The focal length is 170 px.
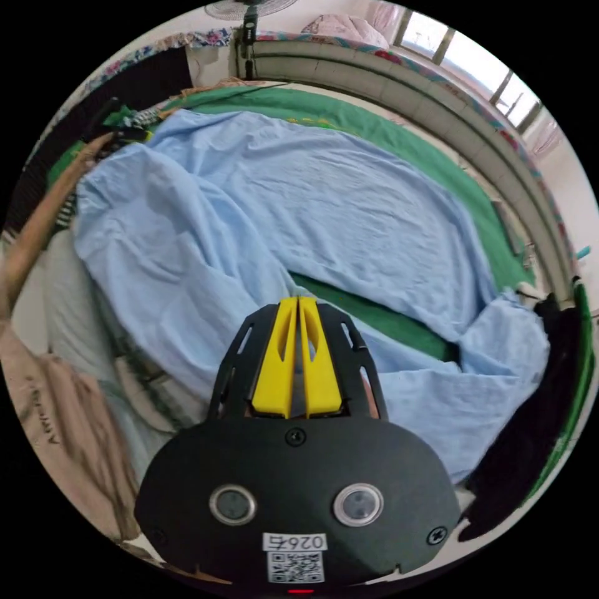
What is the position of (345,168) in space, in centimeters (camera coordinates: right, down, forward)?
(8.1, -24.8, 26.2)

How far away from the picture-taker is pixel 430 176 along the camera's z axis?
297mm

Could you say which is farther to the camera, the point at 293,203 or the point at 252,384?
the point at 293,203

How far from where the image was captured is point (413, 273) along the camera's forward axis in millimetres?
226

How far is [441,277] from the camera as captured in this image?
0.746ft

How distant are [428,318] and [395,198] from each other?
0.215 meters

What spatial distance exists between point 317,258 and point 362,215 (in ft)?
0.348

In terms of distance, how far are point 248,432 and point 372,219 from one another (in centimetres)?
28.8

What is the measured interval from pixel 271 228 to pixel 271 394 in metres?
0.219

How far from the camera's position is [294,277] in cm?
22.4

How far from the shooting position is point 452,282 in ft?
0.748

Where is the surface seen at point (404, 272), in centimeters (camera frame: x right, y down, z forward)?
(14.6, -4.4, 22.5)

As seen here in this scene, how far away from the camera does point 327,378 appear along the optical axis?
0.068m

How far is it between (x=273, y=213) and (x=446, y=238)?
12.28 inches

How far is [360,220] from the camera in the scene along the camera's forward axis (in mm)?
240

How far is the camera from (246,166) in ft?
0.778

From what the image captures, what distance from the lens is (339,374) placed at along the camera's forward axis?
0.229ft

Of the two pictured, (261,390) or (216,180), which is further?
(216,180)

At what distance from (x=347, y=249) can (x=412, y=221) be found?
146 mm

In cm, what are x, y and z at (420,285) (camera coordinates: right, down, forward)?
(17.3, -2.6, 22.2)
